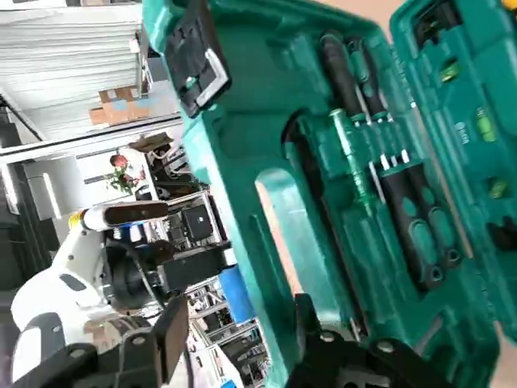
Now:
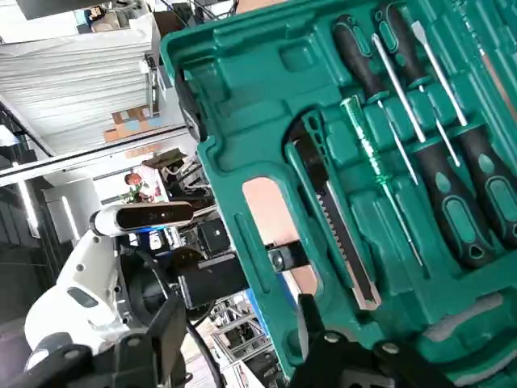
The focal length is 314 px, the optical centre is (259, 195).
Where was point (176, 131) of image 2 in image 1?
[164, 122]
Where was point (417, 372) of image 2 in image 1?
on the gripper
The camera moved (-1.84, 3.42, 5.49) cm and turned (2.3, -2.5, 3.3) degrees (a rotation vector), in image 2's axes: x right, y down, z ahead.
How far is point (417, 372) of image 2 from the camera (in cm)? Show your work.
Same point in image 1: it moves with the camera, so can't triangulate
Depth by eye ≈ 8.7 cm
